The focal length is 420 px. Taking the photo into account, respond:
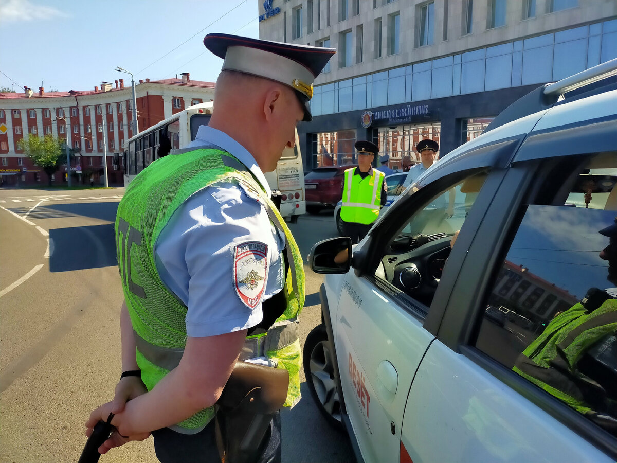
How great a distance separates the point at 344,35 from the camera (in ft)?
97.0

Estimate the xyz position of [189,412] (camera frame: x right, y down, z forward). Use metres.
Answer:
(-0.27, 0.41, 0.97)

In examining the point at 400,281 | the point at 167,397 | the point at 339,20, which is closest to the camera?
the point at 167,397

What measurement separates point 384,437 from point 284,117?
112cm

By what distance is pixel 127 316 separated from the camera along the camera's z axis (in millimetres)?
1429

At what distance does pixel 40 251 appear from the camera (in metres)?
8.94

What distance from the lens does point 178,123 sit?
10.9 metres

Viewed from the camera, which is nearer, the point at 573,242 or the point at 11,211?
the point at 573,242

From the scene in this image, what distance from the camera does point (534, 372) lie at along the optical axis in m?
1.03

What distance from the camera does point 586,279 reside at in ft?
3.51

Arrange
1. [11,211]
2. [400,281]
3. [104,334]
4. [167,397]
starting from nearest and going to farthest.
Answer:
[167,397], [400,281], [104,334], [11,211]

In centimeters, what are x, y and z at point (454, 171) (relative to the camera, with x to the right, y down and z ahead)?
(49, -21, 144)

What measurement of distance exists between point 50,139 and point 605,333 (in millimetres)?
70736

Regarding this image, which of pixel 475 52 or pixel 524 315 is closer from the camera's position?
pixel 524 315

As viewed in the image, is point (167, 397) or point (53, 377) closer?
point (167, 397)

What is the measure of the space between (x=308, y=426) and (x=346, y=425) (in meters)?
0.76

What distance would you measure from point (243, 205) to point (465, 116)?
23.6m

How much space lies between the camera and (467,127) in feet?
75.1

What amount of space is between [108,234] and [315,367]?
404 inches

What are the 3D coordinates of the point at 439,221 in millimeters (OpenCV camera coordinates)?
(937, -72, 3039)

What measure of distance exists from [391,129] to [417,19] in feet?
20.6

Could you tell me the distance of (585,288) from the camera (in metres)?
1.07

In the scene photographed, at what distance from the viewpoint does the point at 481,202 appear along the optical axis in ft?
3.93
